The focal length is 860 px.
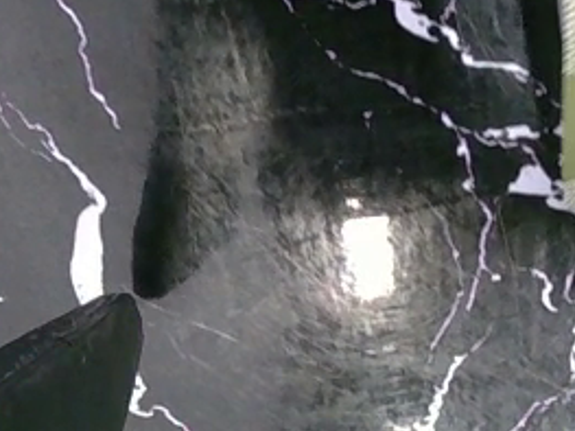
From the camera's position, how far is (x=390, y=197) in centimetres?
14.2

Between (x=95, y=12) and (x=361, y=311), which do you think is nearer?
(x=95, y=12)

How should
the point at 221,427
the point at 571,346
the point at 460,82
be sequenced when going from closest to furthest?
the point at 460,82 < the point at 571,346 < the point at 221,427

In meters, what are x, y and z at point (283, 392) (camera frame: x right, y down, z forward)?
(-0.001, 0.035, 0.168)

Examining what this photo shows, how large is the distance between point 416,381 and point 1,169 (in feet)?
0.274

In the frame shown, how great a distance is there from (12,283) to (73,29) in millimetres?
53

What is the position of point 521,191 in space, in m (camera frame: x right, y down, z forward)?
(0.039, -0.004, 0.137)

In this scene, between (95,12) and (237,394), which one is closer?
(95,12)

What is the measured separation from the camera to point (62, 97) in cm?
14.3

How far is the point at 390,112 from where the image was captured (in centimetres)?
13.4

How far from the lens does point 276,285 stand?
155 mm

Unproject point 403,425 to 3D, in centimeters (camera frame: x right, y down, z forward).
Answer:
(2.3, 4.2, 16.7)

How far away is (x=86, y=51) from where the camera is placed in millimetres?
138

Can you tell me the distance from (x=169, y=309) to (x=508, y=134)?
7.0 cm

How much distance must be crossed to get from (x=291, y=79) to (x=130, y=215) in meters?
0.039

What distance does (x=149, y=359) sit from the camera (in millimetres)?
168

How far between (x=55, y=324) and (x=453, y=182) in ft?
0.215

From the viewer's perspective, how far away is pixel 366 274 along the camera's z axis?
0.494 feet

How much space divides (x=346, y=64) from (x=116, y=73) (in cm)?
3.7

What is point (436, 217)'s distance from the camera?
0.142 m

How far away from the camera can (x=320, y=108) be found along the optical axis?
0.136 meters

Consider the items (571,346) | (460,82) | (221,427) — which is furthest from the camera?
(221,427)

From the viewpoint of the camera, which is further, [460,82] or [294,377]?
[294,377]
